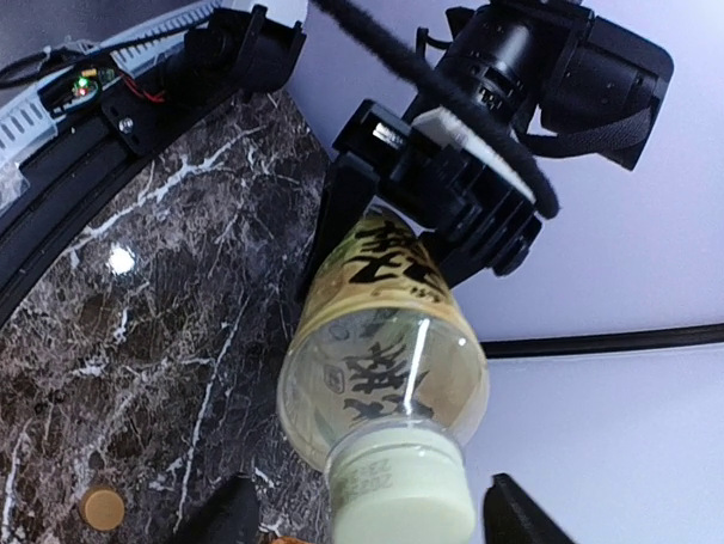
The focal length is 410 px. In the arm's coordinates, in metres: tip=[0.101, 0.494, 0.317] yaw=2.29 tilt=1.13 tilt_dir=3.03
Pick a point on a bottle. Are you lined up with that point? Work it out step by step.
Bottle: pixel (384, 395)
Going straight down, the gripper lands at: (55, 396)
Error right in the picture ≈ -0.002 m
Error up in the picture ≈ 0.026 m
Picture right, in the arm's axes = (cos(yaw), sin(yaw)) = (cos(2.29), sin(2.29)) = (-0.659, 0.752)
Picture up, in the arm's axes = (-sin(yaw), cos(yaw)) = (-0.752, -0.659)
Move = error right × picture right + error up × picture up = -0.002 × (-0.659, 0.752) + 0.026 × (-0.752, -0.659) = (-0.018, -0.019) m
New position = tip + move = (0.101, 0.494) + (-0.018, -0.019) = (0.083, 0.475) m
Distance to move = √((-0.018)² + (-0.019)²) = 0.026 m
Lined up (within 0.02 m)? 0.026 ≥ 0.02, so no
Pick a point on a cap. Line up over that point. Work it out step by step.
Cap: pixel (399, 493)
Going straight down, the gripper lands at: (55, 396)
Error right in the picture ≈ -0.022 m (measured parallel to the ground, though from here the point appears right of the landing spot)
Error up in the picture ≈ 0.010 m (measured parallel to the ground, though from here the point appears below the landing spot)
Picture right, in the arm's axes = (cos(yaw), sin(yaw)) = (cos(2.29), sin(2.29)) = (-0.659, 0.752)
Picture up, in the arm's axes = (-sin(yaw), cos(yaw)) = (-0.752, -0.659)
Move = error right × picture right + error up × picture up = -0.022 × (-0.659, 0.752) + 0.010 × (-0.752, -0.659) = (0.007, -0.023) m
New position = tip + move = (0.101, 0.494) + (0.007, -0.023) = (0.108, 0.471) m
Distance to move = √(0.007² + (-0.023)²) = 0.024 m
Lined up already (within 0.02 m)? 0.024 ≥ 0.02, so no
